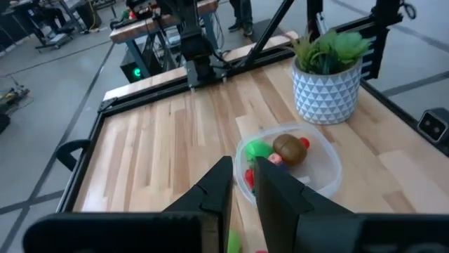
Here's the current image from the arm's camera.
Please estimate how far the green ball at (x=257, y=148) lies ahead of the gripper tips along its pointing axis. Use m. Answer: 0.289
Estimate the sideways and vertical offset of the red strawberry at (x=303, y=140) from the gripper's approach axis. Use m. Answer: 0.140 right and 0.117 down
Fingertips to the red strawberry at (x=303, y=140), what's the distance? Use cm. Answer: 36.3
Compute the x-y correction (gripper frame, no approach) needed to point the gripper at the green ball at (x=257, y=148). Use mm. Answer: 47 right and 124 down
